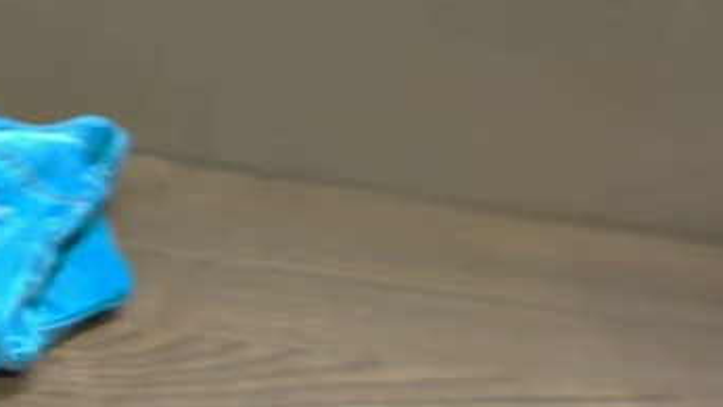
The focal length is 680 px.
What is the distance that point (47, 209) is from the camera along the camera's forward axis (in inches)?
15.42

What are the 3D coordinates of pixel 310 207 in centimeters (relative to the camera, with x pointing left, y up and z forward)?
(4.6, -0.4, 58.2)

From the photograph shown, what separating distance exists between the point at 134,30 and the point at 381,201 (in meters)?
0.262

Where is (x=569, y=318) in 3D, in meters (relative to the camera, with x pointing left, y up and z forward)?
(-0.149, -0.084, 0.516)

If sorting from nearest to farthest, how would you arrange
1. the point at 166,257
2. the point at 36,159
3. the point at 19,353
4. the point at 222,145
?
the point at 19,353 < the point at 36,159 < the point at 166,257 < the point at 222,145

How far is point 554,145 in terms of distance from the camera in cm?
65.0

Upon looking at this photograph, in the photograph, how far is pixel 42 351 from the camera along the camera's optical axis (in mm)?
347

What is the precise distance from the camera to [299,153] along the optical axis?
0.625m

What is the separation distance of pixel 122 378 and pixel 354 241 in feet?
0.793

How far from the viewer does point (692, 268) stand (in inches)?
25.62

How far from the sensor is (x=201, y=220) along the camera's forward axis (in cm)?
51.9

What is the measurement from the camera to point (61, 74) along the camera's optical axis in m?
0.558

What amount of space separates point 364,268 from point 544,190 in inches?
9.63

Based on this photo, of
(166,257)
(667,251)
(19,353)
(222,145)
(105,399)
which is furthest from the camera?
(667,251)

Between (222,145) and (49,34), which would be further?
(222,145)

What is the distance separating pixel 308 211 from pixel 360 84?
0.395 feet

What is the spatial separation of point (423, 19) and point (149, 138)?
0.260 meters

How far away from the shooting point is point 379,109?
0.610 m

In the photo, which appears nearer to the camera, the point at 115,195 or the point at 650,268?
the point at 115,195

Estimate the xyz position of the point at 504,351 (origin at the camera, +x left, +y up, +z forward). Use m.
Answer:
(-0.091, -0.097, 0.456)

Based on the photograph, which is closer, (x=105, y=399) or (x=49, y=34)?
(x=105, y=399)

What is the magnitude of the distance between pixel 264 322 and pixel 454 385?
121mm

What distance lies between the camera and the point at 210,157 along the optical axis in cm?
61.6
